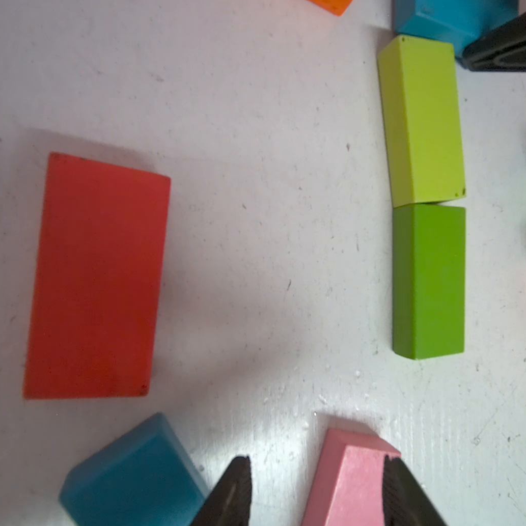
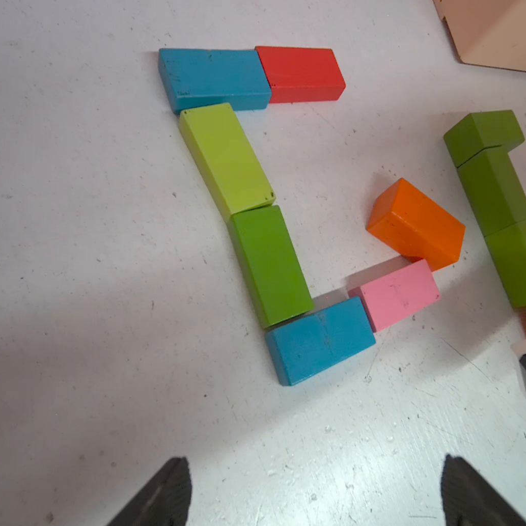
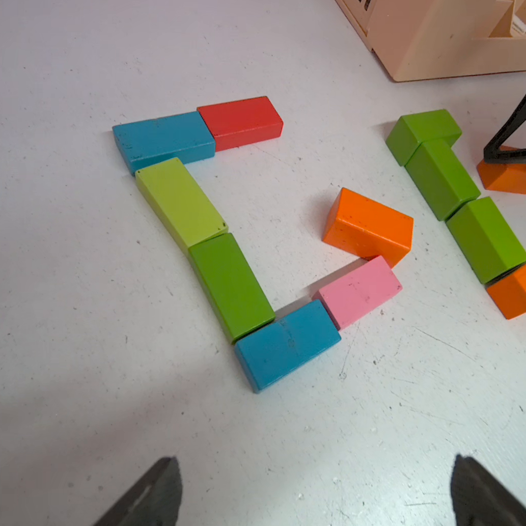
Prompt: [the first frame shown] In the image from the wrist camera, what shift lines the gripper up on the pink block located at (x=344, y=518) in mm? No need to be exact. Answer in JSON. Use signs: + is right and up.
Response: {"right_mm": 11, "up_mm": -43}

